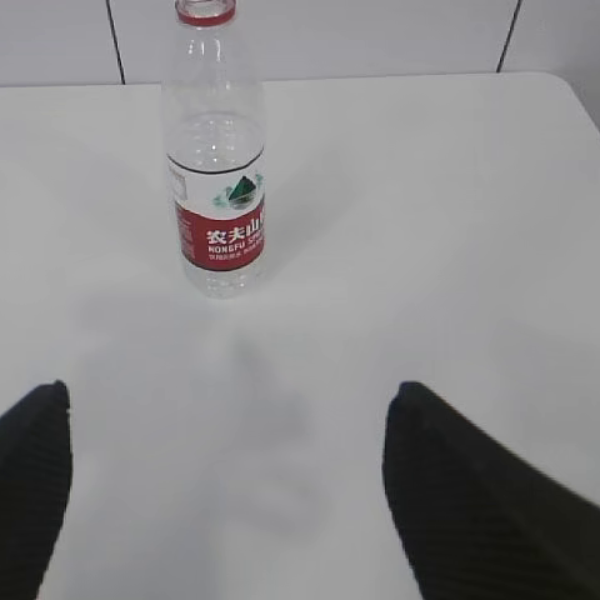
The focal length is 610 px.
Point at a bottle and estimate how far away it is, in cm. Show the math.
Location: (214, 105)
Endpoints: (165, 148), (263, 148)
Span in pixels = 263 - 165 = 98 px
True span ≈ 6.2 cm
Depth = focal length * true span / span in pixels = 610 * 6.2 / 98 = 38.6 cm
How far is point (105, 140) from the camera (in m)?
0.625
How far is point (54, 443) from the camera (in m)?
0.105
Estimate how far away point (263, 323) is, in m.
0.464
